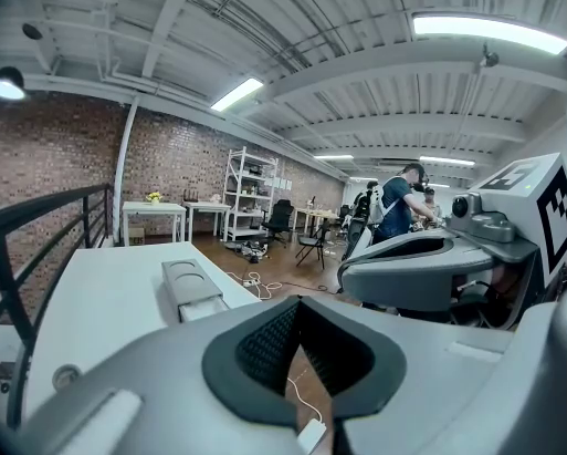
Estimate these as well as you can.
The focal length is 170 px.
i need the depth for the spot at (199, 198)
That's 3158 millimeters.
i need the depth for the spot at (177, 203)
That's 2880 millimeters.
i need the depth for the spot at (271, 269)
That's 2325 millimeters.
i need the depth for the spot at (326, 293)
That's 1881 millimeters.
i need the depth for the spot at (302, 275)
That's 2289 millimeters.
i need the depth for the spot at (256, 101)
That's 1988 millimeters.
